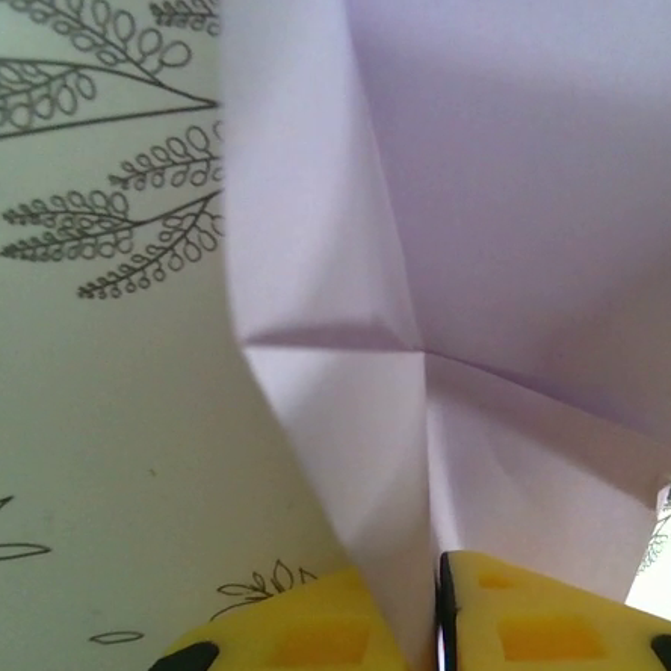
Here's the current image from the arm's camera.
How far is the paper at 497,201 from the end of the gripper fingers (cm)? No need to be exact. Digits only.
6
